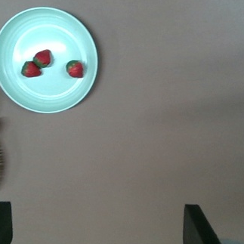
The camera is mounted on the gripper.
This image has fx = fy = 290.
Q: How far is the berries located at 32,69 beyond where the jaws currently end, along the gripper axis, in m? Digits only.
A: 0.396
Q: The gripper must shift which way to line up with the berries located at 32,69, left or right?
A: left
